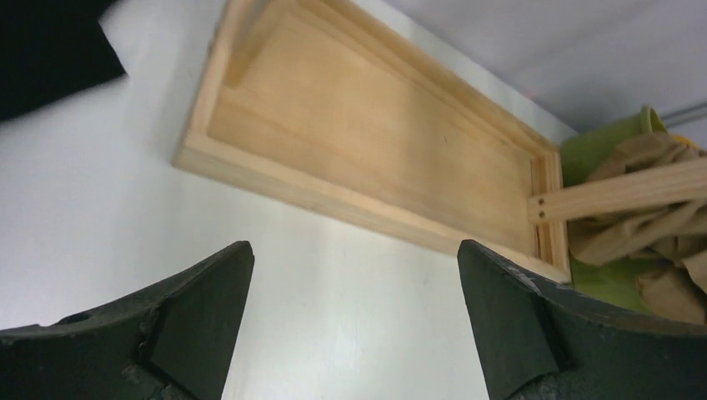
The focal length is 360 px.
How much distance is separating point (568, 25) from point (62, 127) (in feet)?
2.161

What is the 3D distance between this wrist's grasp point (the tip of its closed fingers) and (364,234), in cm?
25.6

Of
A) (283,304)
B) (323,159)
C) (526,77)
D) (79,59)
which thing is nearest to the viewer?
(79,59)

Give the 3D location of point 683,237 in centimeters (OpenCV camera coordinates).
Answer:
(42.9, 4.8, 47.1)

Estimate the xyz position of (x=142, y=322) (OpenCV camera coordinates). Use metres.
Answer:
(-0.044, 0.025, 0.073)

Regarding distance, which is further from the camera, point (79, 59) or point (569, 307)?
point (79, 59)

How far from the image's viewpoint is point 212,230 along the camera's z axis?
1.016ft

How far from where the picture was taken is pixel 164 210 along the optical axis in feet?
0.957

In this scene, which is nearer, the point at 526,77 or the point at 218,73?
the point at 218,73

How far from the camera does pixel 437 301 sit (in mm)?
446

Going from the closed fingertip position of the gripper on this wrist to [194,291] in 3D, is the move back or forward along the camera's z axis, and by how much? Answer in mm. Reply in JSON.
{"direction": "back", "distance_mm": 54}

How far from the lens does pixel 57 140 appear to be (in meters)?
0.260

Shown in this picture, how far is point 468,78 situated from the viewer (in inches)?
24.30

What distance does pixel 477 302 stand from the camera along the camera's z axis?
12.4cm

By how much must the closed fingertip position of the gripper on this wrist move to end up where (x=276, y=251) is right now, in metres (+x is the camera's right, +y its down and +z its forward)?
(-0.076, 0.028, 0.190)

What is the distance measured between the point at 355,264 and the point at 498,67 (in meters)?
0.484

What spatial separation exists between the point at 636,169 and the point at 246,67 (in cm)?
57.0

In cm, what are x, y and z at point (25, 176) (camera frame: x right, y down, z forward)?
(-23.0, -1.7, 24.6)

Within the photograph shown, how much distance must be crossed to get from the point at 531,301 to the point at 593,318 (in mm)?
17

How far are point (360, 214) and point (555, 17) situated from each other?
45.6 cm

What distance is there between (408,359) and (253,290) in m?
0.196

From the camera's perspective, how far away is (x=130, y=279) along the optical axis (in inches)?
10.53

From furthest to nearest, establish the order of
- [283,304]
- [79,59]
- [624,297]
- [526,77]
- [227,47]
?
[526,77] > [624,297] > [283,304] > [227,47] > [79,59]

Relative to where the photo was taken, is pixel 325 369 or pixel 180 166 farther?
pixel 325 369

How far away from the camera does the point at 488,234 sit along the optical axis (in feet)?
1.747

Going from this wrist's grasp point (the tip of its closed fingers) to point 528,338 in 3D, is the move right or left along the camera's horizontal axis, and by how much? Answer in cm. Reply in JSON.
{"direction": "right", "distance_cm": 4.3}

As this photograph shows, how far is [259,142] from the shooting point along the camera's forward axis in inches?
13.80
